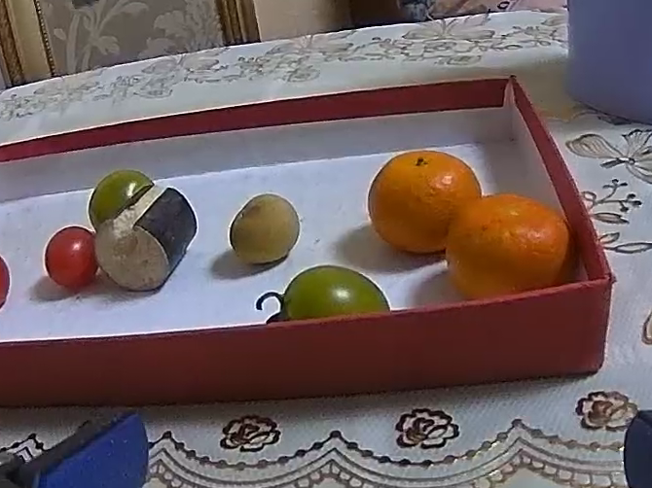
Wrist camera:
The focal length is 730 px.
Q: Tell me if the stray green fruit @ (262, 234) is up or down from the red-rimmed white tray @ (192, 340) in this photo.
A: up
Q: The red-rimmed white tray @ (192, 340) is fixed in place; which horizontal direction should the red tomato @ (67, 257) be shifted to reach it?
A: right
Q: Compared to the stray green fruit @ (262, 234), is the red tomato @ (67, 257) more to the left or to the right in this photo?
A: left
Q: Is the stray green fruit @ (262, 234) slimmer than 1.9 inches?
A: Yes.
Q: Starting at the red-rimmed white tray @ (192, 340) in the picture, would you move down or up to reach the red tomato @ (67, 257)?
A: up
